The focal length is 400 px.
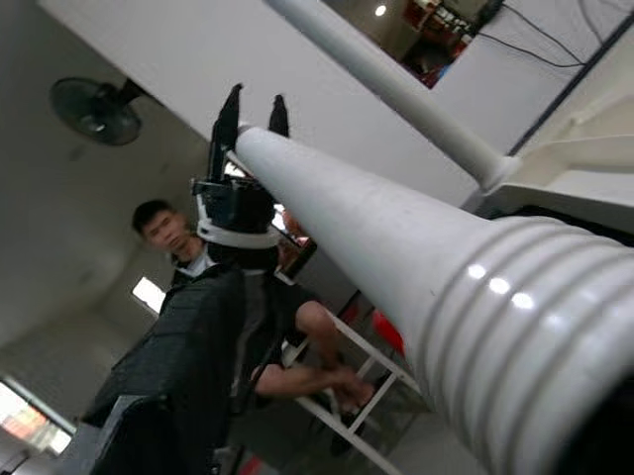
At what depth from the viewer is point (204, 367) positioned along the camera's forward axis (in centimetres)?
7.2

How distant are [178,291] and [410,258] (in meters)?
0.05

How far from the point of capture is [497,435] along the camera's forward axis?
75 millimetres

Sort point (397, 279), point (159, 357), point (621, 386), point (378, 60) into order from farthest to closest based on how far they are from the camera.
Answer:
point (378, 60), point (397, 279), point (159, 357), point (621, 386)

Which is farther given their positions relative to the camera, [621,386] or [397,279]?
[397,279]

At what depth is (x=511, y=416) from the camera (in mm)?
72

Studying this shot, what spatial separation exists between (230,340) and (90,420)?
0.107 ft

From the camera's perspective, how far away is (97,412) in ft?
0.20

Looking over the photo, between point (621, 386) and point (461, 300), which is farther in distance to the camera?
point (461, 300)

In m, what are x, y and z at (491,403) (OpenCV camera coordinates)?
(0.034, 0.033, 0.077)

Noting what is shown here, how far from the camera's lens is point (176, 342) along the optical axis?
0.233ft

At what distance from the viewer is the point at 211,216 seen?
317 millimetres

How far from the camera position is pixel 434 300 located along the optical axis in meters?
0.08

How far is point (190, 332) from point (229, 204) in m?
0.24

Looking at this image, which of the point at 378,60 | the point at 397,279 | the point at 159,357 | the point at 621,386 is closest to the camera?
the point at 621,386

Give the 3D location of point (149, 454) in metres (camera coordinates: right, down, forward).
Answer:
(-0.026, 0.034, 0.060)

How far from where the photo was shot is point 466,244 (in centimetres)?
7.7

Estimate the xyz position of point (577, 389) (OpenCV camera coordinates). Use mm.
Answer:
(32, 19, 49)

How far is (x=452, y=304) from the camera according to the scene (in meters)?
0.07

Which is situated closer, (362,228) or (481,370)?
(481,370)

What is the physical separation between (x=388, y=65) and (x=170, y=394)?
46.7 cm
